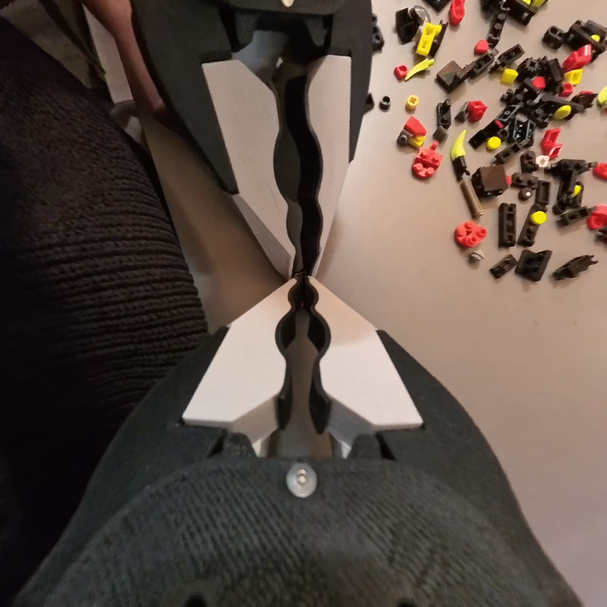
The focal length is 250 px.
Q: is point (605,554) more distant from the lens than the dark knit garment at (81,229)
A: Yes
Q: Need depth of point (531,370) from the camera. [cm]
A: 16.4cm
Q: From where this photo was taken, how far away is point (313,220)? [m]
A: 0.138m
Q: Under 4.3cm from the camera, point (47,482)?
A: No
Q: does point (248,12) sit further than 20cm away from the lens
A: No
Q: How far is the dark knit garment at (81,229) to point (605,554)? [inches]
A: 13.1in
